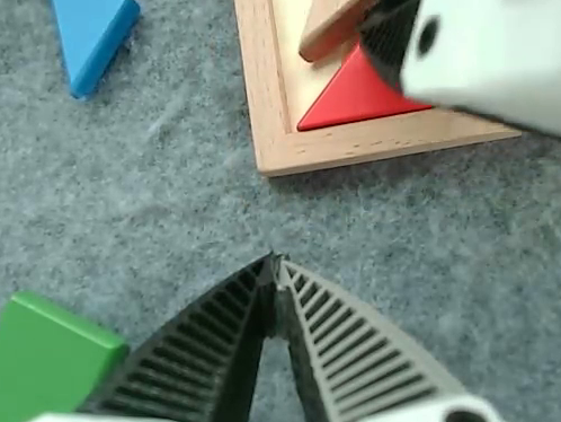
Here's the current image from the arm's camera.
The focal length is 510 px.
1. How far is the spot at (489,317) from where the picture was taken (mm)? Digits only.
127
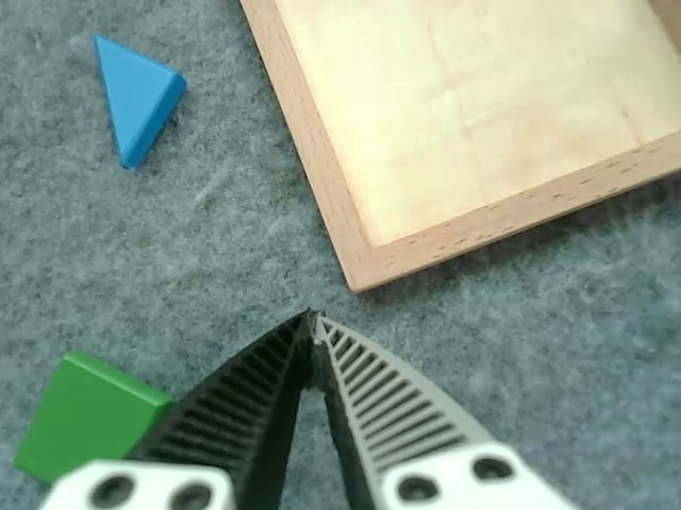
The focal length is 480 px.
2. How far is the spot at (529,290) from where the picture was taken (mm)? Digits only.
131
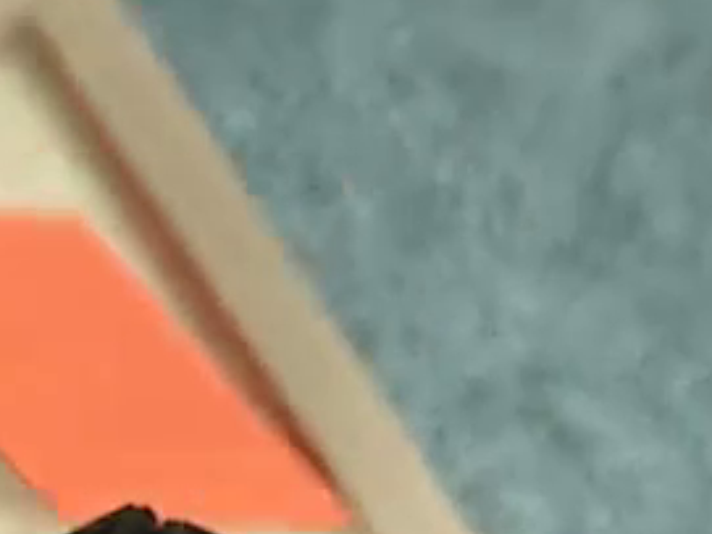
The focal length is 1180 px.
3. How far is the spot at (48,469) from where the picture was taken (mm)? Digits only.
137
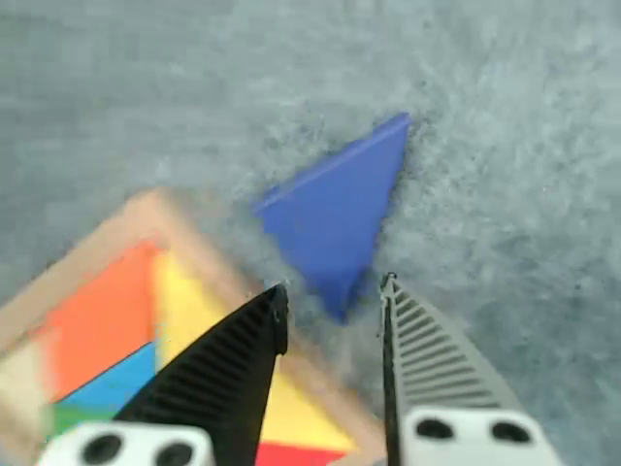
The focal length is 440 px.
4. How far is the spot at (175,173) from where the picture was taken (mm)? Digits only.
128
